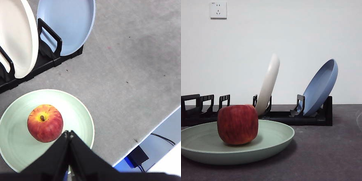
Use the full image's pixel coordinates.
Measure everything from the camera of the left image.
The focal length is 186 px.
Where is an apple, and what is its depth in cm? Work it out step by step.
Pixel: (45, 122)
Edges: (31, 134), (59, 112)
Size in the image = √((59 − 31)² + (134 − 112)²) = 36 px
Physical size ≈ 6.8 cm
Depth = focal length × physical size ÷ size in the image = 186 × 6.8 ÷ 36 = 35.1 cm
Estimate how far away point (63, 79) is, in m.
0.497
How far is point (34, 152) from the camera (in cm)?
38.4
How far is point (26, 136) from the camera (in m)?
0.401
